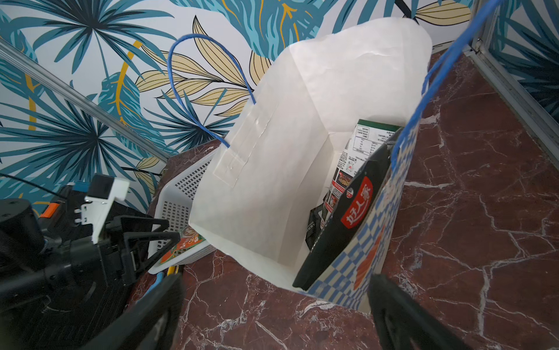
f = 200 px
Depth estimate for the bag near column 272, row 152, please.

13.5 inches

sideways offset the bag near column 272, row 152 vs gripper

left 0.3 inches

